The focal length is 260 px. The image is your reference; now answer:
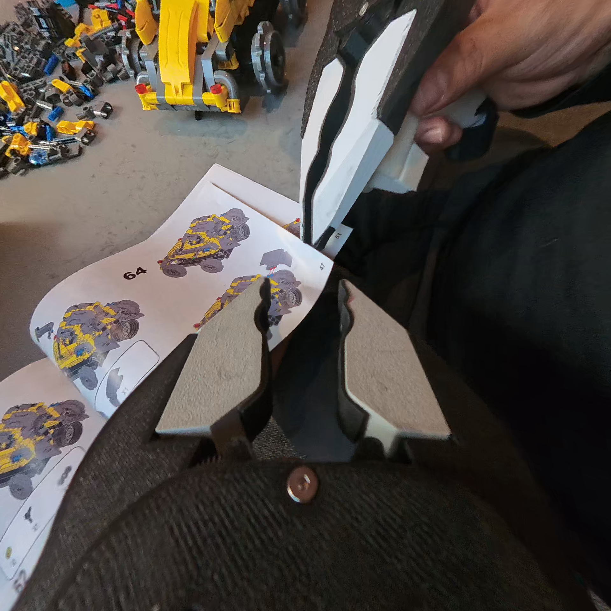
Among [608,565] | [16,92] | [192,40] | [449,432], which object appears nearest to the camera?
[449,432]

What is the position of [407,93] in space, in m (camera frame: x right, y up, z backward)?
(0.044, 0.092, -0.111)

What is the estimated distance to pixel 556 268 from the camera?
13.4 centimetres

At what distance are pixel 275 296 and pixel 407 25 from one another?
13.7 centimetres

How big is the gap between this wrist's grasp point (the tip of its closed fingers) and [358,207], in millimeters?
231

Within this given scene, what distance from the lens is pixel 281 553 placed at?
0.04 meters

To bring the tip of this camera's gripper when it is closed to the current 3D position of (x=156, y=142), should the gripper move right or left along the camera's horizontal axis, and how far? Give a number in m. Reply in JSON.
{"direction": "left", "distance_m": 0.127}

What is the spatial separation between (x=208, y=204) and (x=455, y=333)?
20.9cm

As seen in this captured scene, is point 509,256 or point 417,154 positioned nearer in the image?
point 417,154

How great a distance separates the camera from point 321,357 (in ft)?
0.54

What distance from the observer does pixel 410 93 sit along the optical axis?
0.11 meters

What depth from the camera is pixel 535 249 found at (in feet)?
0.48

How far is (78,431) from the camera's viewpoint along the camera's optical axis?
14.7cm

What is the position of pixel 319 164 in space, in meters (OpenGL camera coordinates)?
(0.008, 0.079, -0.144)

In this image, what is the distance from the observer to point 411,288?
25.0cm

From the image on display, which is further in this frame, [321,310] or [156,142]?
[156,142]

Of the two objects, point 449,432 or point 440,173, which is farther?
point 440,173

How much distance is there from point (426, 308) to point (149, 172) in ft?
0.86

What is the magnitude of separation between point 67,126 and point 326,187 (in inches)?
10.59

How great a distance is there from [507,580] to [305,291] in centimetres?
13.5

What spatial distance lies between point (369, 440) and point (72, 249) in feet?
0.84

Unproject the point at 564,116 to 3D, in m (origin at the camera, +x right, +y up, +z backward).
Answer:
(0.880, 0.641, -0.870)

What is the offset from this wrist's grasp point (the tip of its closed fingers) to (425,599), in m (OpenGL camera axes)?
(0.018, -0.058, 0.115)

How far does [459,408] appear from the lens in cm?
6.8

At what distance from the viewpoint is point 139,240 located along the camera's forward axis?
0.638ft

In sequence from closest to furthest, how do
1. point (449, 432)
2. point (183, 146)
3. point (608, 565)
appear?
point (449, 432) < point (608, 565) < point (183, 146)

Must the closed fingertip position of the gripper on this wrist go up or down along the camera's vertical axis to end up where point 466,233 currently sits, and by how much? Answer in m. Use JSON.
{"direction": "up", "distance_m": 0.047}
